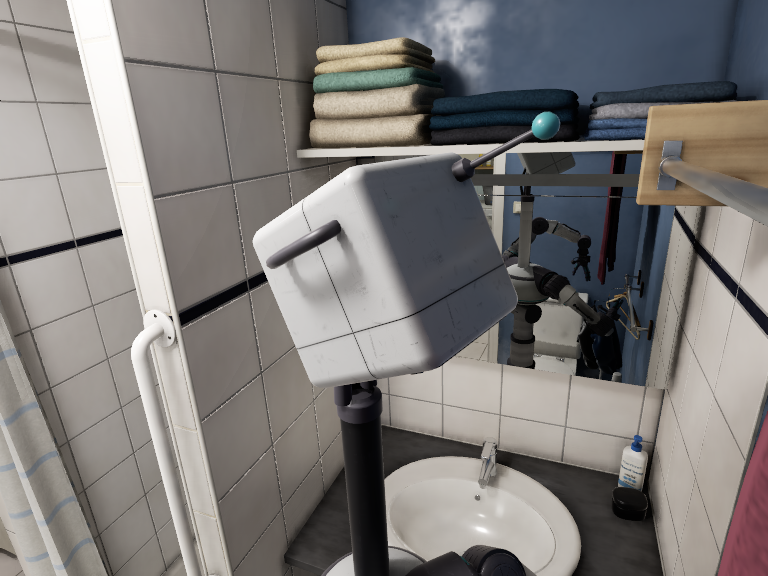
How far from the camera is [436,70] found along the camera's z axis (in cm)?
125.1

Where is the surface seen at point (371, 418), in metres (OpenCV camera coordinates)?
(-0.015, 0.159, 0.557)

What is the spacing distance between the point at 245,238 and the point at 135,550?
154.3 cm

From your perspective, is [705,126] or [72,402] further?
[72,402]

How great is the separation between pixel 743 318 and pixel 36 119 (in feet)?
5.876

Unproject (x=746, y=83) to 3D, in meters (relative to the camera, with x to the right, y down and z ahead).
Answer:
(0.701, -0.395, 0.885)

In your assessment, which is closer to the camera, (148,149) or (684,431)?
(148,149)

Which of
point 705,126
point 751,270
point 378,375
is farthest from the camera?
point 751,270

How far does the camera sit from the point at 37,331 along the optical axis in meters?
1.377

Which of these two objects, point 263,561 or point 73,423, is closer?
point 263,561

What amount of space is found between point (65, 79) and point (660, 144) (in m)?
1.607

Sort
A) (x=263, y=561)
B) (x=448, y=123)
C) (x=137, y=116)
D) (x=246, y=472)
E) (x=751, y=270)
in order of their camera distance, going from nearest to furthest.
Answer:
(x=137, y=116) → (x=751, y=270) → (x=448, y=123) → (x=246, y=472) → (x=263, y=561)

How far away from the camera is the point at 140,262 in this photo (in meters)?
0.798

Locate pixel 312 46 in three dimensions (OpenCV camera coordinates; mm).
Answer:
(-177, -599, 1136)

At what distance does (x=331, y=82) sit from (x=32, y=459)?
1.251m

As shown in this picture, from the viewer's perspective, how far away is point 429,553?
1328 mm

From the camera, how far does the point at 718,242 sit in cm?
94.9

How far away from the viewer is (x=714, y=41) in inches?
39.98

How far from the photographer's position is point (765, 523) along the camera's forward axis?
21.4 centimetres

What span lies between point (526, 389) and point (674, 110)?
1019 millimetres

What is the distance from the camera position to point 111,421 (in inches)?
64.33

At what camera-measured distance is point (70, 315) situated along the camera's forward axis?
1467 mm

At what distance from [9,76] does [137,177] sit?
35.78 inches
